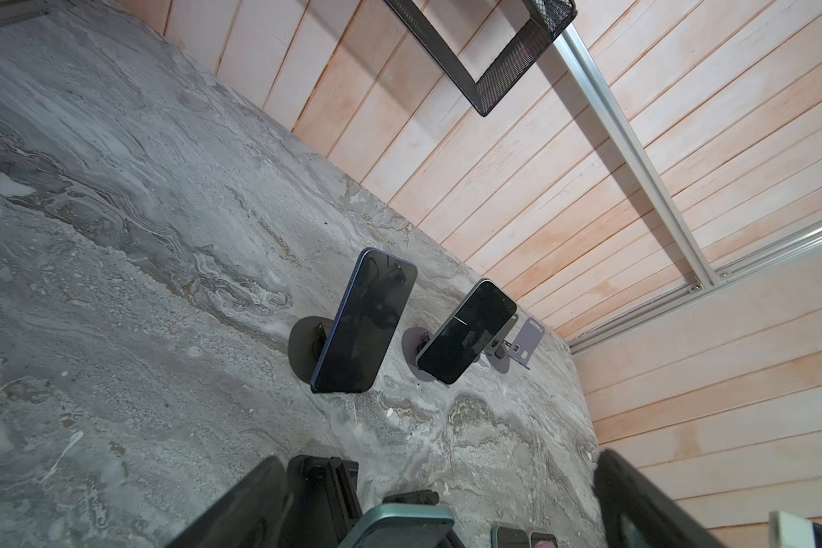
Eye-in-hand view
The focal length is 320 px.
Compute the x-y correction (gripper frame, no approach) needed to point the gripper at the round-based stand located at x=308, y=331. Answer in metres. left by 0.153 and down by 0.122
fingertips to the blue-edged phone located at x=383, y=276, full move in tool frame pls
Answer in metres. left by 0.056, down by 0.046 and forward by 0.221
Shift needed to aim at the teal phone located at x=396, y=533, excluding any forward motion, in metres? left by 0.027 and down by 0.127
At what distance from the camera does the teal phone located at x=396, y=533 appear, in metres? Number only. 0.196
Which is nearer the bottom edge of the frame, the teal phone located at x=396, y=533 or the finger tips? the teal phone located at x=396, y=533
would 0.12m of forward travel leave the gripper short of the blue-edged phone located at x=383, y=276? yes
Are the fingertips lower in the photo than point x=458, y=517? no
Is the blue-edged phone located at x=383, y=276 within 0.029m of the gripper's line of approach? no
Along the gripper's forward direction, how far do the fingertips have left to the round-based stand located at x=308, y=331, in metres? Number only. 0.243
